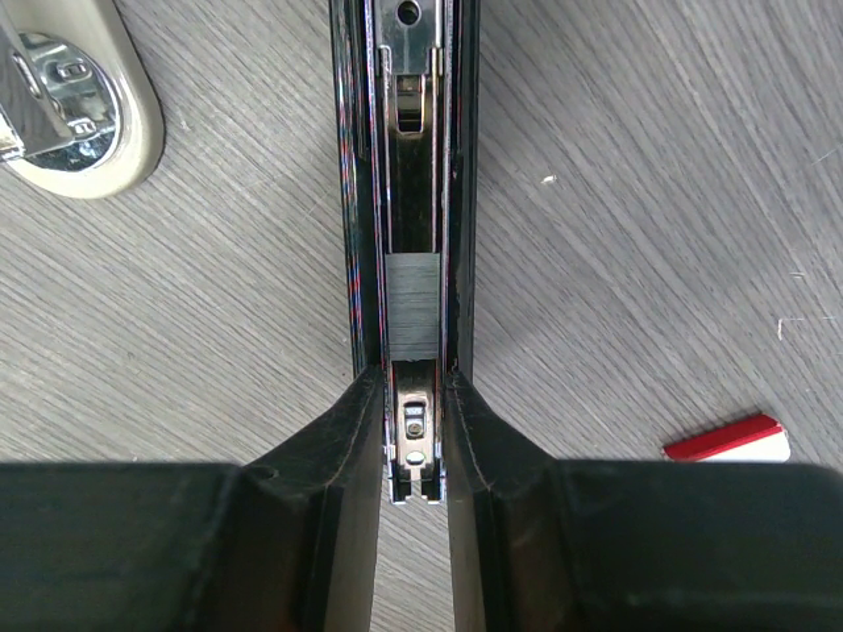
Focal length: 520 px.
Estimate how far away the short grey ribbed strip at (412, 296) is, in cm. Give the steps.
True span ~ 2.7 cm
Edge pixels: (412, 253), (412, 360)
Span in the image = 360 - 253 = 107 px
Distance from the camera = focal length * true span / span in the image = 520 * 2.7 / 107 = 13.1 cm
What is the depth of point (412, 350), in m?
0.13
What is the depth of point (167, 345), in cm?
15.0
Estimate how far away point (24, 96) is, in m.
0.09
